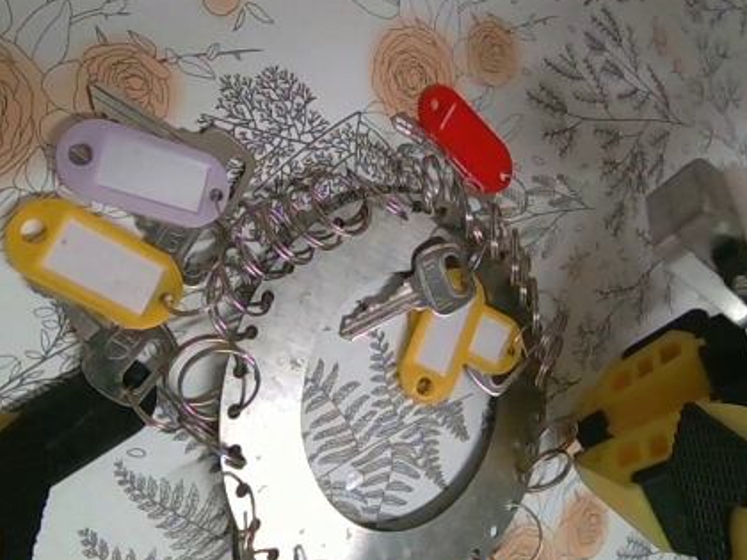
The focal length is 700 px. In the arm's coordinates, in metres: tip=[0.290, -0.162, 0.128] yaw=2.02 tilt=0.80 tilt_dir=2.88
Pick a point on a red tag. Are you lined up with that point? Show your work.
Red tag: at (449, 120)
Where the gripper would land, going straight down: (124, 361)
Gap right in the picture ≈ 0.115 m
Gap up in the picture ≈ 0.079 m
Picture right, in the arm's axes = (cos(yaw), sin(yaw)) = (cos(2.02), sin(2.02)) = (-0.434, 0.901)
Picture up, in the arm's axes = (-sin(yaw), cos(yaw)) = (-0.901, -0.434)
Move = gap right × picture right + gap up × picture up = 0.115 × (-0.434, 0.901) + 0.079 × (-0.901, -0.434) = (-0.121, 0.069) m
Goal = tip + move = (0.290, -0.162) + (-0.121, 0.069) = (0.169, -0.093) m
Distance to move = √((-0.121)² + 0.069²) = 0.139 m
Lined up (within 0.02 m)? 0.139 ≥ 0.02, so no
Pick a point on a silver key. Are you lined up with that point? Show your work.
Silver key: at (429, 288)
Where the gripper would land, going straight down: (124, 361)
Gap right in the picture ≈ 0.104 m
Gap up in the picture ≈ 0.018 m
Picture right, in the arm's axes = (cos(yaw), sin(yaw)) = (cos(2.02), sin(2.02)) = (-0.434, 0.901)
Picture up, in the arm's axes = (-sin(yaw), cos(yaw)) = (-0.901, -0.434)
Move = gap right × picture right + gap up × picture up = 0.104 × (-0.434, 0.901) + 0.018 × (-0.901, -0.434) = (-0.061, 0.086) m
Goal = tip + move = (0.290, -0.162) + (-0.061, 0.086) = (0.229, -0.076) m
Distance to move = √((-0.061)² + 0.086²) = 0.105 m
Lined up (within 0.02 m)? 0.105 ≥ 0.02, so no
